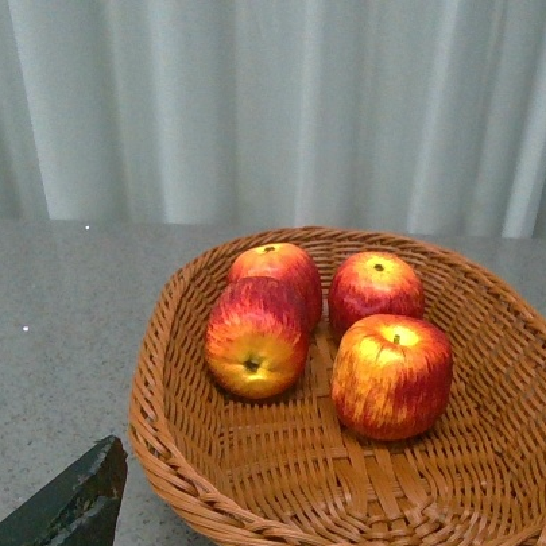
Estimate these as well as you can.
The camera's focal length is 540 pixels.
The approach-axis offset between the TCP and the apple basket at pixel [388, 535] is 3.7 inches.
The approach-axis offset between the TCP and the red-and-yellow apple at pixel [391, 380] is 5.9 inches.
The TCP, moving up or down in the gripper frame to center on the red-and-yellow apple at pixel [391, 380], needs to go 3.6 inches down.
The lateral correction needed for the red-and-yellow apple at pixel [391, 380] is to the right.
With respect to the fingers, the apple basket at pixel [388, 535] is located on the right.
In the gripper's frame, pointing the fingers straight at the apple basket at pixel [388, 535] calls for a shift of 1.4 inches right and 5.6 inches down.
